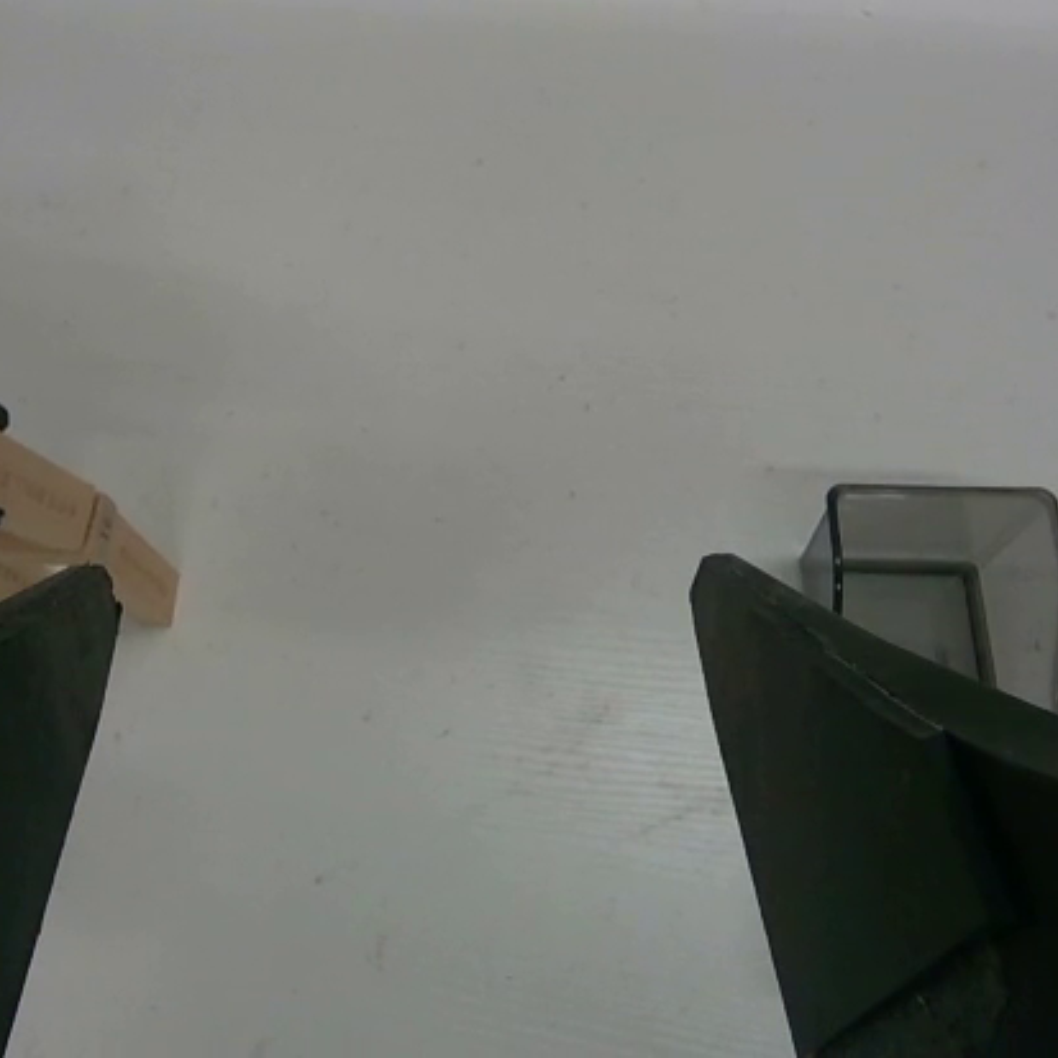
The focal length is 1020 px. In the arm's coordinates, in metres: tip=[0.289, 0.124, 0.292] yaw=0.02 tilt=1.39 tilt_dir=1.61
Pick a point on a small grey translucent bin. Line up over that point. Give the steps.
Small grey translucent bin: pixel (954, 572)
Going straight down, the gripper lands at: (504, 849)
Error right in the image ≈ 0.188 m
Error up in the image ≈ 0.101 m
Image right, in the arm's axes = (cos(yaw), sin(yaw)) = (cos(0.02), sin(0.02)) = (1.000, 0.020)
Image up, in the arm's axes = (-sin(yaw), cos(yaw)) = (-0.020, 1.000)
Move = error right × image right + error up × image up = 0.188 × (1.000, 0.020) + 0.101 × (-0.020, 1.000) = (0.186, 0.105) m
Target = tip + move = (0.289, 0.124) + (0.186, 0.105) = (0.475, 0.229) m
Distance to move = √(0.186² + 0.105²) = 0.214 m
Lined up before the move (within 0.02 m)? 0.214 ≥ 0.02, so no
